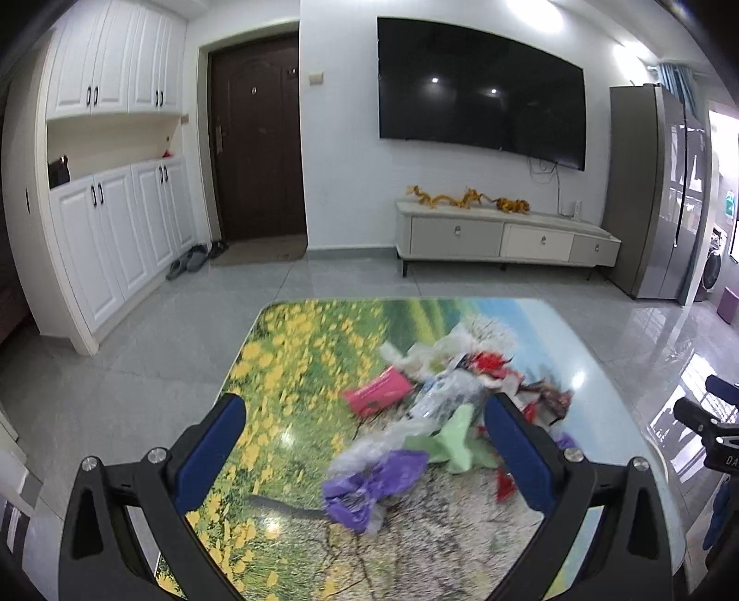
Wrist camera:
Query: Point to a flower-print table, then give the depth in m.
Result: (276, 370), 0.4 meters
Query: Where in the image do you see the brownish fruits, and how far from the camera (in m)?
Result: No brownish fruits in view, so I can't say.
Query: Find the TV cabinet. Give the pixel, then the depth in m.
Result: (503, 236), 1.6 meters
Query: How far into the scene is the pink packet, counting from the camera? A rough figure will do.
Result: 0.3 meters
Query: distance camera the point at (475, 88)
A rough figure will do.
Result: 1.2 meters
